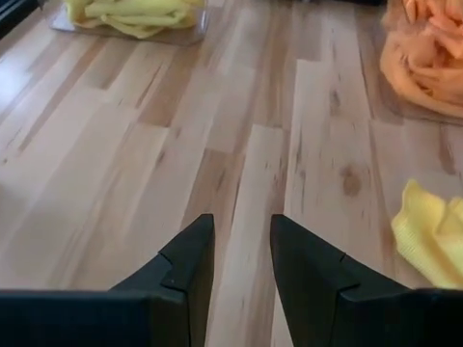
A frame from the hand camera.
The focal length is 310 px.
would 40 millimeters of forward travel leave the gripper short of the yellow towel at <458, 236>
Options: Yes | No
Yes
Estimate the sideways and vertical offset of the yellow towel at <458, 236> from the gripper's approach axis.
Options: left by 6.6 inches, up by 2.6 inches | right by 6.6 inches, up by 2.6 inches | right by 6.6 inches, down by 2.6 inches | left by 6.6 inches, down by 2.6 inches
right by 6.6 inches, down by 2.6 inches
